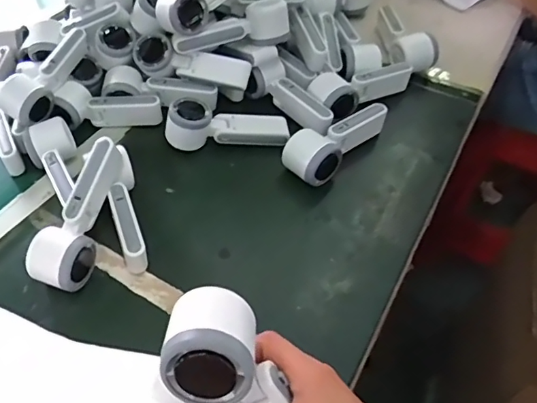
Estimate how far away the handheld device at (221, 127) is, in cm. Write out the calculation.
Edge pixels: (166, 120), (285, 144)
Actual size ≈ 16.7 cm
Size in pixels = √((285 − 166)² + (144 − 120)²) = 121 px
Focal length ≈ 490 px
Distance = focal length × actual size ÷ size in pixels = 490 × 16.7 ÷ 121 = 67.6 cm
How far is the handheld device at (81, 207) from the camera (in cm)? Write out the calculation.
Edge pixels: (106, 136), (49, 286)
Actual size ≈ 17.8 cm
Size in pixels = √((106 − 49)² + (286 − 136)²) = 160 px
Distance = focal length × actual size ÷ size in pixels = 490 × 17.8 ÷ 160 = 54.5 cm
